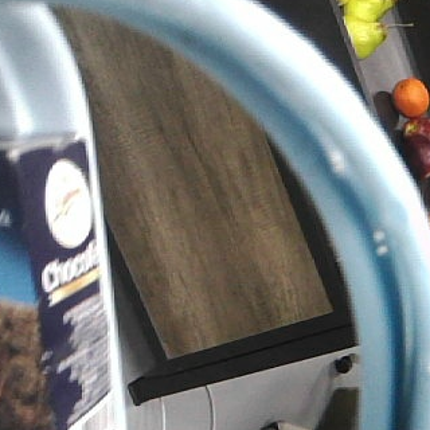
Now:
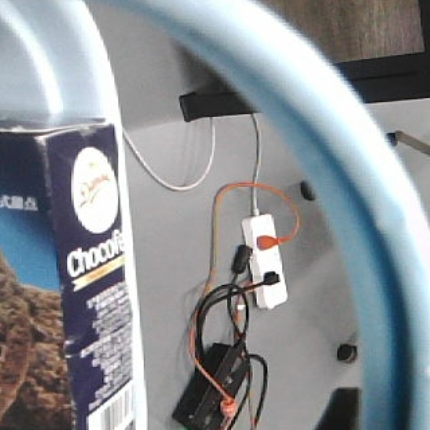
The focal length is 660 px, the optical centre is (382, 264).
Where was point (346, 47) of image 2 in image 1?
[266, 319]
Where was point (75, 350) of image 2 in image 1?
moved
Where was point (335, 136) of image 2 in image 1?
moved
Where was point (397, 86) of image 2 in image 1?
[315, 344]
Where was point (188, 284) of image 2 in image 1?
out of view
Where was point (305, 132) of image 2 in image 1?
moved
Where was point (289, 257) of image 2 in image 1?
out of view
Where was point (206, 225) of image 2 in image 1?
out of view
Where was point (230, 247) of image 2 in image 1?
out of view
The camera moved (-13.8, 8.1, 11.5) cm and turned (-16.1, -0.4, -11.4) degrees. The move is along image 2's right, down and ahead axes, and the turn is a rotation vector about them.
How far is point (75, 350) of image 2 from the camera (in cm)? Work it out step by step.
In image 1: it moved, so can't triangulate
Depth by eye ≈ 22.9 cm
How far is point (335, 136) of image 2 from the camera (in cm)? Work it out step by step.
In image 1: it moved, so can't triangulate
Depth by eye ≈ 7.4 cm
